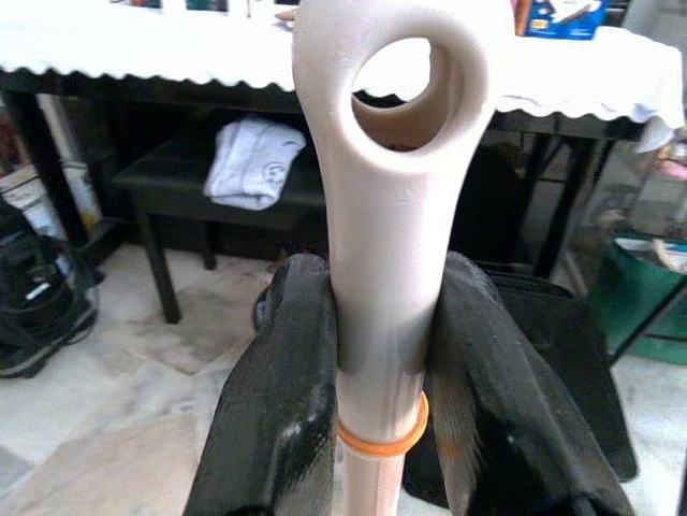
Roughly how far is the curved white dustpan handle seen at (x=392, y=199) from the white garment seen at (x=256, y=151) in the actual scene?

I get 87.3 centimetres.

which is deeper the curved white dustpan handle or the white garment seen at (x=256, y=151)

I'd go with the white garment.

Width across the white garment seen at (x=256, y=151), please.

My estimate is 15.1 centimetres.

